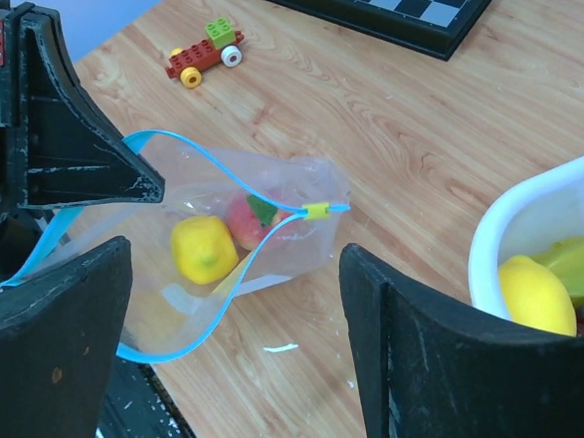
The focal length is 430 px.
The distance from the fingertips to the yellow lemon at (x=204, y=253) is 0.25 meters.
